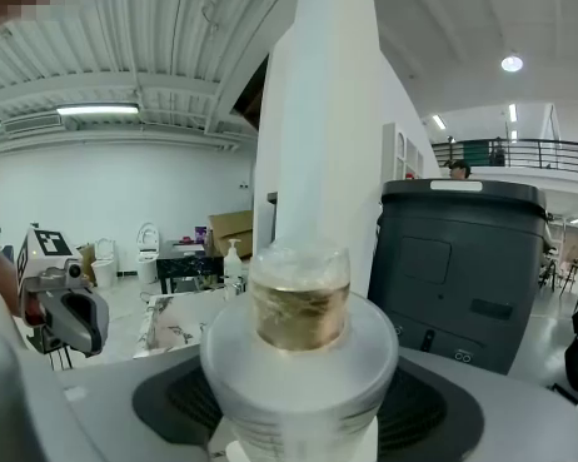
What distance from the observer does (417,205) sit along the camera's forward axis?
0.502 metres

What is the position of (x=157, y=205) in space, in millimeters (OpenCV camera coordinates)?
(-2563, -539, 3341)

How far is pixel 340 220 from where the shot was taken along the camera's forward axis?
48.8cm

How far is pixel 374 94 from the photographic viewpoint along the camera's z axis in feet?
1.696

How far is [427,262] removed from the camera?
0.465 meters

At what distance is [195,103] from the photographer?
104.24 inches

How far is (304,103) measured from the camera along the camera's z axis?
50.8 centimetres

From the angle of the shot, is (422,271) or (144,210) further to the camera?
(144,210)

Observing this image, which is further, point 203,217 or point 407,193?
point 203,217

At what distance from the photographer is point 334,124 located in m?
0.455

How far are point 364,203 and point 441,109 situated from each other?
5530 millimetres

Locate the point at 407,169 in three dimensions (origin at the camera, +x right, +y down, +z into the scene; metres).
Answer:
(1.279, -0.708, 1.838)

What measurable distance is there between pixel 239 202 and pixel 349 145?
392.6 centimetres

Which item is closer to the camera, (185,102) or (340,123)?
(340,123)

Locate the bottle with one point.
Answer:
(298, 372)

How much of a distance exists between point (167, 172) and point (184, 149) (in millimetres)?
575

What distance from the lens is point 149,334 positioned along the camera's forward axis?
1.664 feet

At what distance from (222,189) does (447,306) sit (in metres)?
4.177
